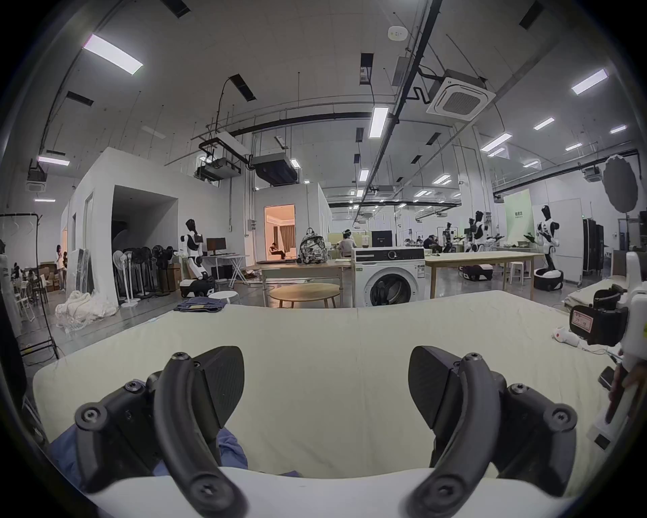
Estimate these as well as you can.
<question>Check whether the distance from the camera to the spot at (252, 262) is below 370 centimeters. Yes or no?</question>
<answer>No.</answer>
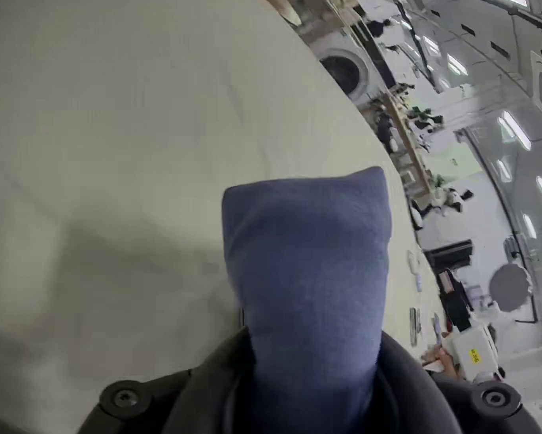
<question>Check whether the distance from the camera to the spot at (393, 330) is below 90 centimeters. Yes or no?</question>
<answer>Yes.</answer>
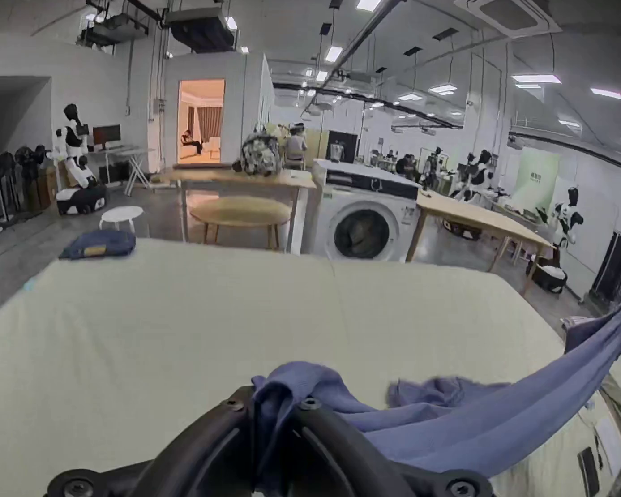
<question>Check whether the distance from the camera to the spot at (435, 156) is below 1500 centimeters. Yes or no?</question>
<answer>Yes.</answer>
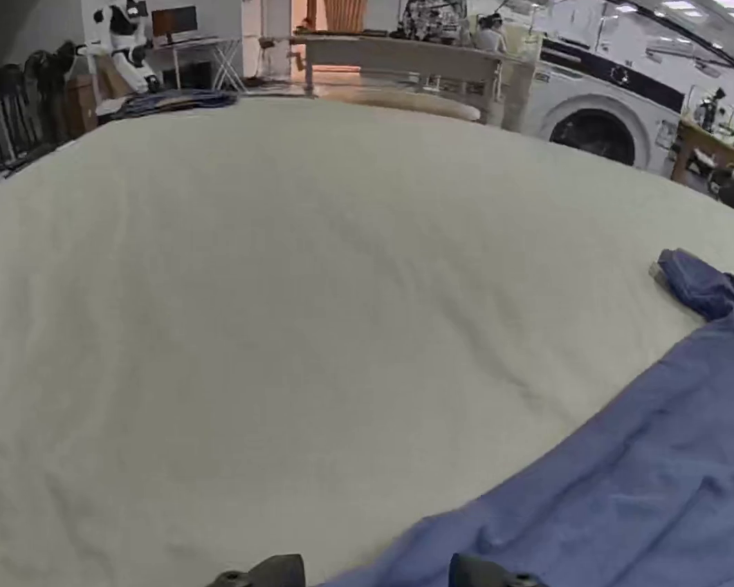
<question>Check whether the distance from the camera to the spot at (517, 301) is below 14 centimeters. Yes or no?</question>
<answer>No.</answer>
